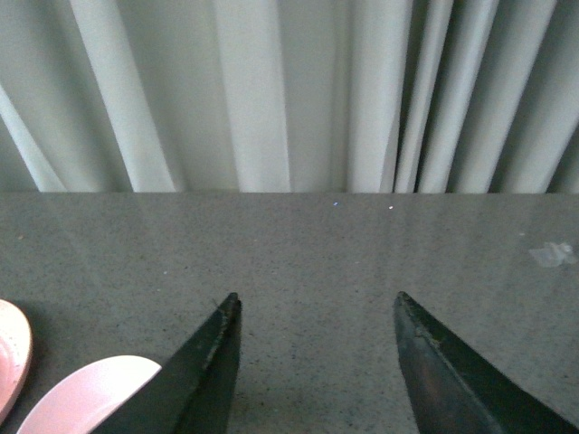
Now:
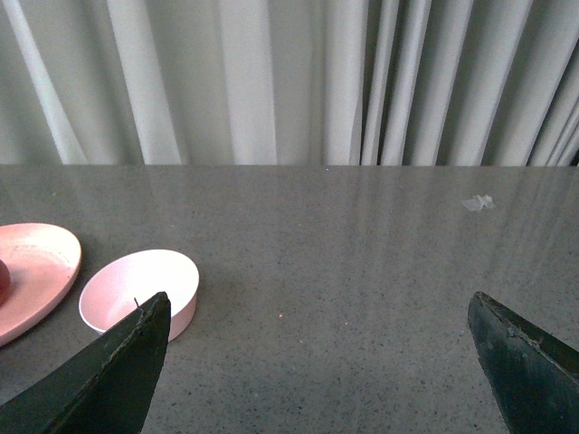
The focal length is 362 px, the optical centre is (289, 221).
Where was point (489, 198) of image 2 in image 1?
[568, 247]
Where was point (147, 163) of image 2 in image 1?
[135, 190]
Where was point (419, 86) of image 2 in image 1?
[474, 97]
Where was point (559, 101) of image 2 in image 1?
out of view
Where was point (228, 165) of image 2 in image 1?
[231, 193]
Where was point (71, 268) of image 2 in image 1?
[19, 367]
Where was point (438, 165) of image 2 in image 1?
[491, 192]
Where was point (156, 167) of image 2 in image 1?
[145, 196]
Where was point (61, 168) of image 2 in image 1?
[34, 198]
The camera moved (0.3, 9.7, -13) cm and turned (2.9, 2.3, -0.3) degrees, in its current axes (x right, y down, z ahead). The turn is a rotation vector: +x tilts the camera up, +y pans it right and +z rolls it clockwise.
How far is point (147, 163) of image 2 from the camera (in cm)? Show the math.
Match in image 1: (135, 190)
Lens distortion: small
Corrected for the turn = (135, 190) rotated by (-2.9, -2.3, 0.3) degrees = (118, 207)
Disparity in y = 207 − 163 = 44 px
Pixels from centre = 207 − 221 = -14 px
Depth = (focal length × move down − pixels from centre × move ahead) ÷ disparity = (362 × 9.7 − (-14) × (-13)) ÷ 44 = (3511.4 − 182) ÷ 44 = 3329.4 ÷ 44 = 75.7 cm
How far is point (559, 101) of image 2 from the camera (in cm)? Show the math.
Match in image 1: out of view, so can't triangulate
Depth by eye ≈ 62.5 cm
